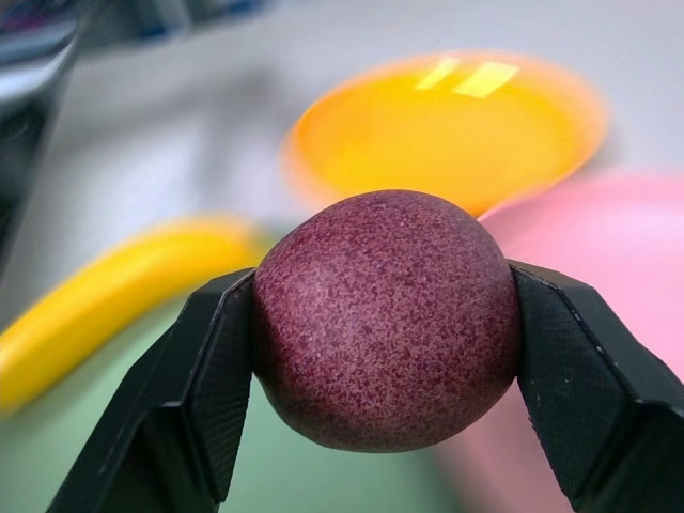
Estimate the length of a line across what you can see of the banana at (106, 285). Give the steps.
Real size ≈ 3.7 cm
Endpoints: (93, 263), (129, 323)
Size in pixels = √((129 − 93)² + (323 − 263)²) = 70 px
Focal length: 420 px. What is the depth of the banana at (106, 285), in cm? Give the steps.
Depth = focal length × real size ÷ size in pixels = 420 × 3.7 ÷ 70 = 22.2 cm
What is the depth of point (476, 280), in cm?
8.2
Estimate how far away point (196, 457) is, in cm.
6.3
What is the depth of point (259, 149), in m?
0.351
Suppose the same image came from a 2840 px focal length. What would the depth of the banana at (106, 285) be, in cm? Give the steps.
Depth = focal length × real size ÷ size in pixels = 2840 × 3.7 ÷ 70 = 150.1 cm
